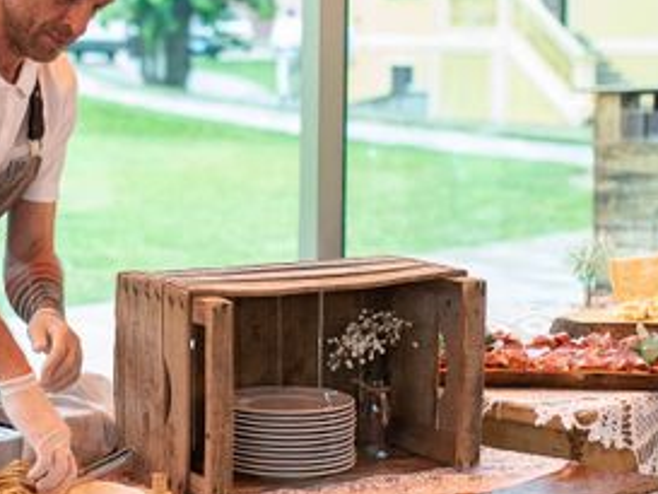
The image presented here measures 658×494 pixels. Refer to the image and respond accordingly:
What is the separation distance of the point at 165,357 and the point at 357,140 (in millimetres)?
2301

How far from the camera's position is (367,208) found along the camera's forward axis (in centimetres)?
495

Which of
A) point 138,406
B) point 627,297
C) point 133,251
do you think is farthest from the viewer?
point 133,251

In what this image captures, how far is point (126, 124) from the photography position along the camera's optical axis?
17.0 feet

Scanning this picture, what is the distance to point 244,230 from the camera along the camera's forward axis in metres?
5.22

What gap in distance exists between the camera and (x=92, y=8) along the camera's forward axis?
107 inches

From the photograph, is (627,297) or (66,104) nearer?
(66,104)

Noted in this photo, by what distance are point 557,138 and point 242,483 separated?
10.8ft

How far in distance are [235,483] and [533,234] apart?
319 cm

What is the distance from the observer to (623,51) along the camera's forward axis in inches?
237

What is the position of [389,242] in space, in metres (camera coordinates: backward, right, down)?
(-5.06, 0.17, -0.01)

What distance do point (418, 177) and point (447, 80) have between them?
0.32m

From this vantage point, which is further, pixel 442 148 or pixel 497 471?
pixel 442 148

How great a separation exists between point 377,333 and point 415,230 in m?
2.22

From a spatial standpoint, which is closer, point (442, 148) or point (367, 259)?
point (367, 259)

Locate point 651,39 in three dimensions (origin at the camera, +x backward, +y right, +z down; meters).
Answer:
(-6.11, 1.07, -0.69)

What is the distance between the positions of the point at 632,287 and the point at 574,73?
1.68m

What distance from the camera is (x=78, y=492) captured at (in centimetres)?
246

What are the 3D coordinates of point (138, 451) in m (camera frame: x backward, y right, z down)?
(-2.70, -0.29, 0.31)

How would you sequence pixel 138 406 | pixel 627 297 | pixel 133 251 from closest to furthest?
pixel 138 406 → pixel 627 297 → pixel 133 251

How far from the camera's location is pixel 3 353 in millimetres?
2472

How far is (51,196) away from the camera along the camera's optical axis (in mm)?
3115

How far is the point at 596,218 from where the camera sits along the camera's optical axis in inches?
238
